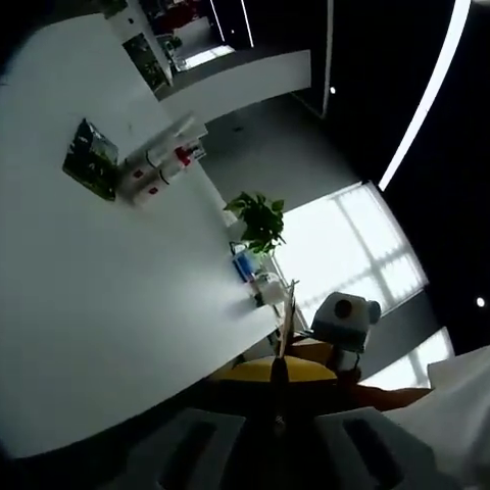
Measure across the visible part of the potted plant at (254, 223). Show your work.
Actual size ~ 27.7 cm
Edge pixels: (235, 223), (282, 223)
Size in the image = 282 - 235 = 47 px
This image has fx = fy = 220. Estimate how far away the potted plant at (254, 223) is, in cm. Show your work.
Distance = focal length * actual size / size in the image = 220 * 27.7 / 47 = 129.7 cm
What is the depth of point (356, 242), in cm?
261.2
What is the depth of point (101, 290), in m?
0.18
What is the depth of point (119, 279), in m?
0.22
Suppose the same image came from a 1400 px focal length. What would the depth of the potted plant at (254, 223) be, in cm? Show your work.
Distance = focal length * actual size / size in the image = 1400 * 27.7 / 47 = 825.1 cm
